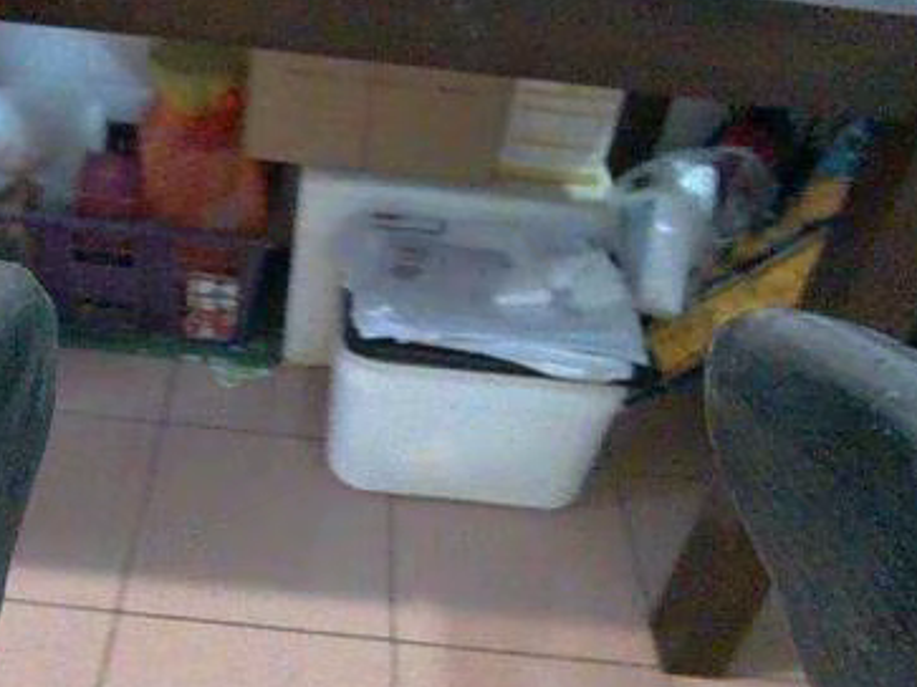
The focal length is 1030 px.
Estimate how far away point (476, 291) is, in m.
1.080
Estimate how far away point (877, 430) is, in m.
0.078
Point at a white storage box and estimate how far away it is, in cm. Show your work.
Position in the image: (418, 430)
Opposite edges: (331, 409), (597, 455)
Apparent size = sqrt((597 - 331)^2 + (455 - 409)^2) = 270 px
Physical size ≈ 29.3 cm
Depth = focal length * physical size / apparent size = 1030 * 29.3 / 270 = 111.8 cm
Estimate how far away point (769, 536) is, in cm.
9.3
